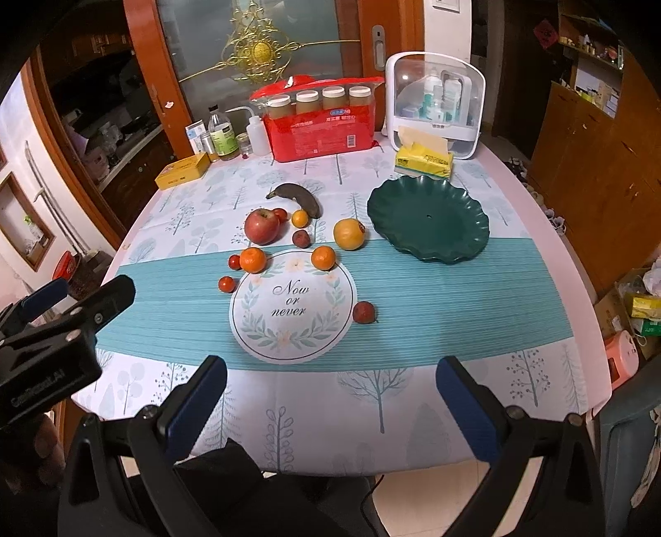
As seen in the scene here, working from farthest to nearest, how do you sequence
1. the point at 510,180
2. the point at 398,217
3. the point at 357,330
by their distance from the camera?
the point at 510,180 → the point at 398,217 → the point at 357,330

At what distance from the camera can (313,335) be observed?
347 mm

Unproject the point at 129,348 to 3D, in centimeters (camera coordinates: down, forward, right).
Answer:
(12.2, 35.4, -38.4)

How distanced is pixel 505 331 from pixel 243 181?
2.187 ft

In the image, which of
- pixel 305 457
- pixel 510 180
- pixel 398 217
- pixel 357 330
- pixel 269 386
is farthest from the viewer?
pixel 510 180

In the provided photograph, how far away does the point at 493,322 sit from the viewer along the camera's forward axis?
12.77 inches

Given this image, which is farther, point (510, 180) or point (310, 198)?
point (510, 180)

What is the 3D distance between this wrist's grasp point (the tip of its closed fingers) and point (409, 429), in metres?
0.215

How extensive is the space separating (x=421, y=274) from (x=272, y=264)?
251 millimetres

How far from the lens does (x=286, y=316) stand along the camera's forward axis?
1.207 feet

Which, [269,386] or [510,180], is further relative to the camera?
[510,180]

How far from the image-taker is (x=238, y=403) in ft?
0.981

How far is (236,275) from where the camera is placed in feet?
1.382

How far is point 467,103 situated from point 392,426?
71.6cm

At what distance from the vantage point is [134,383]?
31.5 centimetres

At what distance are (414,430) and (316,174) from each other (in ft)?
1.865

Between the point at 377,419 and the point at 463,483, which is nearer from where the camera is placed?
the point at 377,419

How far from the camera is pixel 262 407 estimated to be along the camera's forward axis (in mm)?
294

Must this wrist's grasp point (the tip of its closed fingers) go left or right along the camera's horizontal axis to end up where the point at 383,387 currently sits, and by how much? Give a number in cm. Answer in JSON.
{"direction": "right", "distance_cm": 6.5}

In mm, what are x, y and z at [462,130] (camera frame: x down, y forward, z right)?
(-395, 495, 334)

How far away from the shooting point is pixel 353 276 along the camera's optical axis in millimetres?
395

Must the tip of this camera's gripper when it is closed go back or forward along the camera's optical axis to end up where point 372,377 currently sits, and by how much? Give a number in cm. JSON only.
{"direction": "forward", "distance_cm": 17.7}

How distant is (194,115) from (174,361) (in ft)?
2.632

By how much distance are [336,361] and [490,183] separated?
571mm

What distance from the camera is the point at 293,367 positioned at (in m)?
0.324

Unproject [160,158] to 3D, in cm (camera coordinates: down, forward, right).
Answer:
(-97.0, 143.0, -130.9)

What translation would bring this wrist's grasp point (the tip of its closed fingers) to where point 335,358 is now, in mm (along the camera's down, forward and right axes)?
(62, 197, 4)
